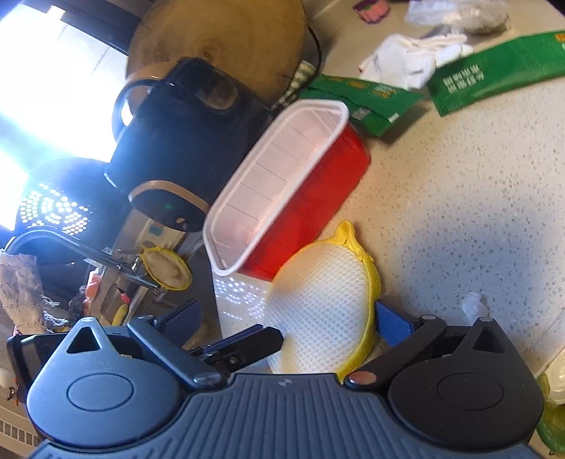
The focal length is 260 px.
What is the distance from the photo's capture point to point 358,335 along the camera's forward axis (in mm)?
126

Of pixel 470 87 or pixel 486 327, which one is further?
pixel 470 87

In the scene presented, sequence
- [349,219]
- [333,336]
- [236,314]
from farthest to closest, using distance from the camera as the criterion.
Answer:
1. [236,314]
2. [349,219]
3. [333,336]

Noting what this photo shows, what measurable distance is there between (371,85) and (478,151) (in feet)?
0.438

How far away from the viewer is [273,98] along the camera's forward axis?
0.396 metres

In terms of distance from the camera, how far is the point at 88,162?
1.580 feet

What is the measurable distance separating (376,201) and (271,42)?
33.4 centimetres

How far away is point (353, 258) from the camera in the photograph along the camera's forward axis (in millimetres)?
168

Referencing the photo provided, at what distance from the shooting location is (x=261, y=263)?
0.678ft

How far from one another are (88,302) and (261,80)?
0.824 m

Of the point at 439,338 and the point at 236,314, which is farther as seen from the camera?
the point at 236,314

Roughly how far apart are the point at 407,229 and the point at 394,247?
15 mm

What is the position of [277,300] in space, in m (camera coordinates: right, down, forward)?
(-0.006, 0.049, 0.202)

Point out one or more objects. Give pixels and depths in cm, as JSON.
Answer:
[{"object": "tub", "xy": [293, 191], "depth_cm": 18.3}]

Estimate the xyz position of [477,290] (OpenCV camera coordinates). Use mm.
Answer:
(106, 29, 115)

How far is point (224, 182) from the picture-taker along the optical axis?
279mm

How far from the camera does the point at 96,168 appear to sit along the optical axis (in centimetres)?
50.5

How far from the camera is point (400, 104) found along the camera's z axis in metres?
0.182
